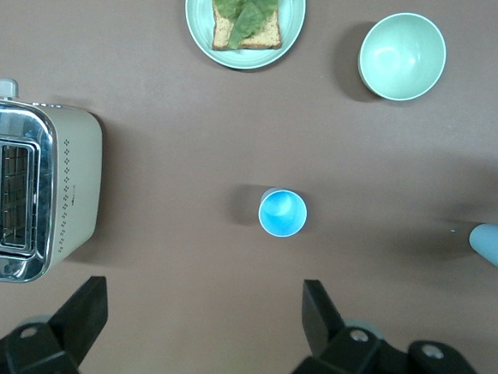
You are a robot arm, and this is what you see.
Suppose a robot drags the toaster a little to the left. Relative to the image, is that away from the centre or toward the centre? Away from the centre
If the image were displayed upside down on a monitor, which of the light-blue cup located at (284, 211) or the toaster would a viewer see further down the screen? The toaster
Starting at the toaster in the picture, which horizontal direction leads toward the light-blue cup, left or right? Right
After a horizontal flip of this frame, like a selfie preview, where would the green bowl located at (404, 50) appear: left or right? Left
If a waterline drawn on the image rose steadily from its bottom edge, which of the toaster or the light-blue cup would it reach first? The light-blue cup
